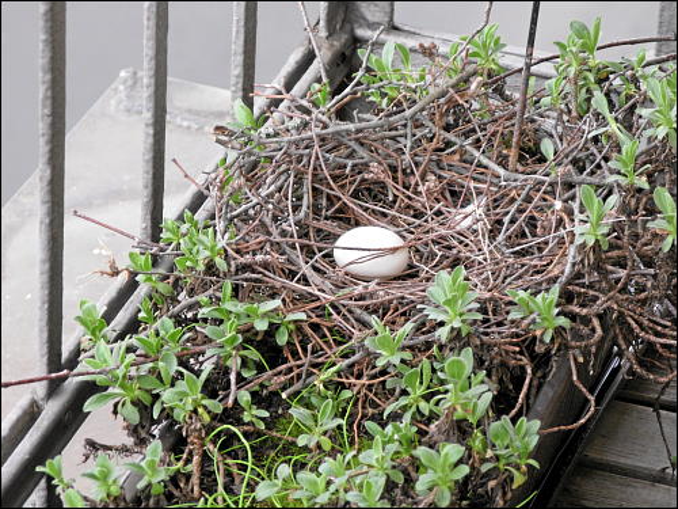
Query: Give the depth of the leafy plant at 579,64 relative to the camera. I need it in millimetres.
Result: About 1117 millimetres
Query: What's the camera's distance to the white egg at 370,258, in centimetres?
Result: About 105 centimetres
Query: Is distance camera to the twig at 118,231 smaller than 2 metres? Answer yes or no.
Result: Yes
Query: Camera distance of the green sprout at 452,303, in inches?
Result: About 38 inches
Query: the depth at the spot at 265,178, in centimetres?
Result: About 109 centimetres
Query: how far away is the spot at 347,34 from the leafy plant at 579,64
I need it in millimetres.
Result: About 202 millimetres
